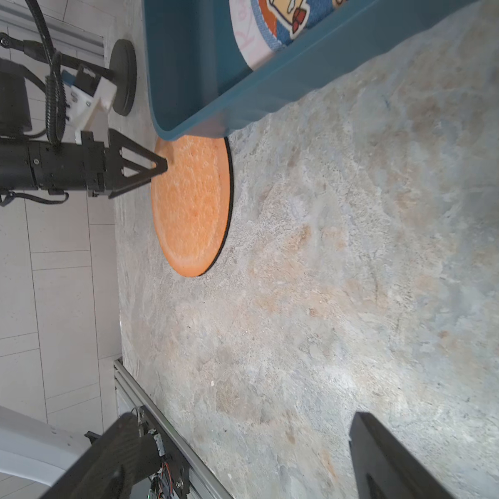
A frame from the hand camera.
the orange coaster at (190,193) depth along approach from the fingertips (centimetres):
31
L/R of the orange coaster at (190,193) w.r.t. gripper:
left
